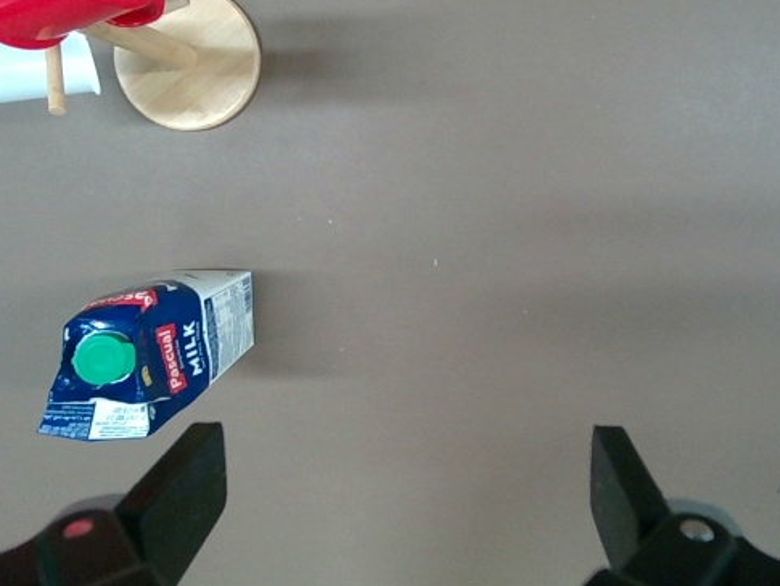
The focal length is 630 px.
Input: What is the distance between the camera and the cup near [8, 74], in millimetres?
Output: Somewhere near 396mm.
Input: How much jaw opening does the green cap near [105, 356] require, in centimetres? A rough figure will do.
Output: About 4cm across.
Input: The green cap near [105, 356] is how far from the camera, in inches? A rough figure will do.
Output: The green cap near [105, 356] sits about 15in away.
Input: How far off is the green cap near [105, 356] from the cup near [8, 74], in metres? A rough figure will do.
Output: Roughly 0.19m in a straight line.
